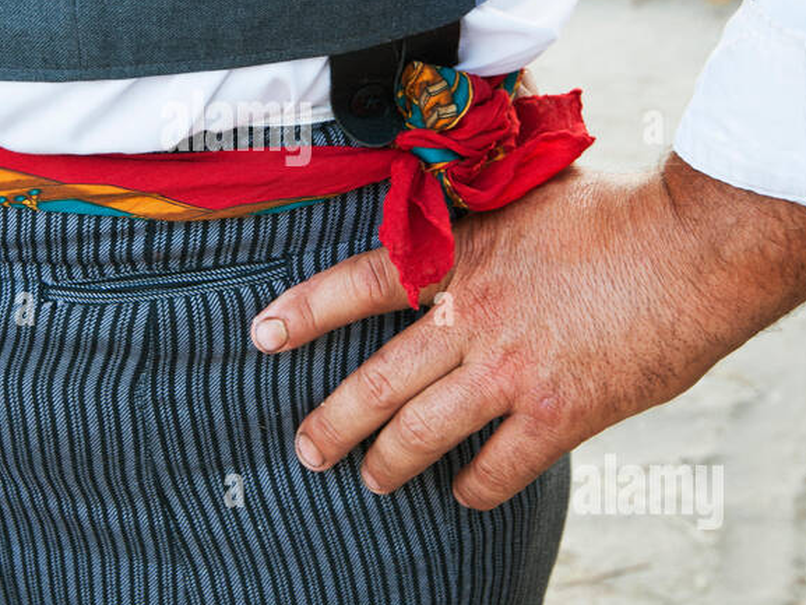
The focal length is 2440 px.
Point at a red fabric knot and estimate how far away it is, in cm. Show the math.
Position in the image: (477, 172)
Endpoints: (386, 248), (577, 88)
Apparent size = sqrt((577 - 386)**2 + (248 - 88)**2) = 249 px
True size ~ 11.4 cm
Distance = focal length * true size / apparent size = 2440 * 11.4 / 249 = 111.7 cm
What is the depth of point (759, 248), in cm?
104.1
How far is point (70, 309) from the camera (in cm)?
111.8
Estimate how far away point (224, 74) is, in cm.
107.5
